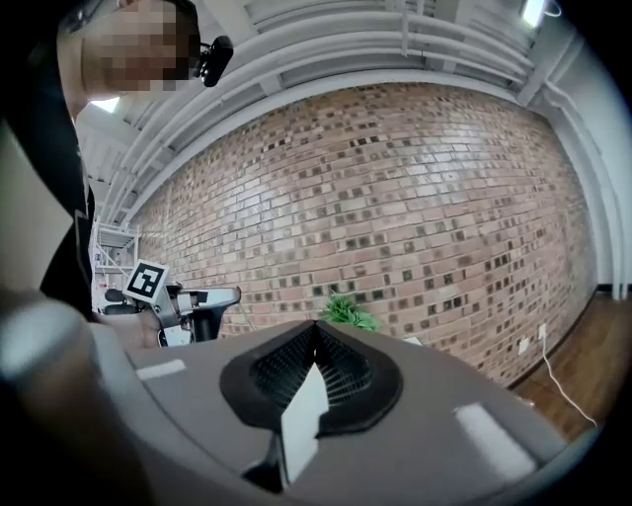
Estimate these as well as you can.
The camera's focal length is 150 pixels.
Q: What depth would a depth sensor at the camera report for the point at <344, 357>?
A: Roughly 2.8 inches.
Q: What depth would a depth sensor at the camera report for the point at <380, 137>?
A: Roughly 26.7 inches.
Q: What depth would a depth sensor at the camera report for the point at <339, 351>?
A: Roughly 3.0 inches.
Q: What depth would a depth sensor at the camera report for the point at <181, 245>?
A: Roughly 37.6 inches.
